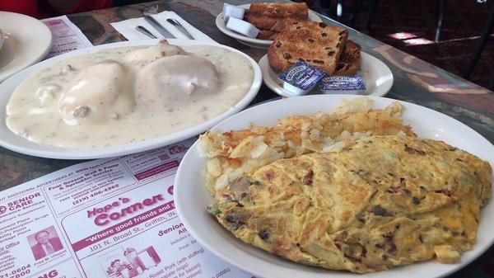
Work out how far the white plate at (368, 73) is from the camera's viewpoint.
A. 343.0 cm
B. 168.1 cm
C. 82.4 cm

C

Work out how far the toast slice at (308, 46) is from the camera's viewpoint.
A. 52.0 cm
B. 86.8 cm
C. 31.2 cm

B

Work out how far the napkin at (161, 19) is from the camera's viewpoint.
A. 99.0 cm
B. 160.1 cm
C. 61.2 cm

A

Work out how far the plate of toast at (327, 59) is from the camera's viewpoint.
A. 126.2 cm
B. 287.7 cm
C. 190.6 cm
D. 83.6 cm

D

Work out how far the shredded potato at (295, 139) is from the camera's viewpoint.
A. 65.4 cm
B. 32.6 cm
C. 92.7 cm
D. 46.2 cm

A

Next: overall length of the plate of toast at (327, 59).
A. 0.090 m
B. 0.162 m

B

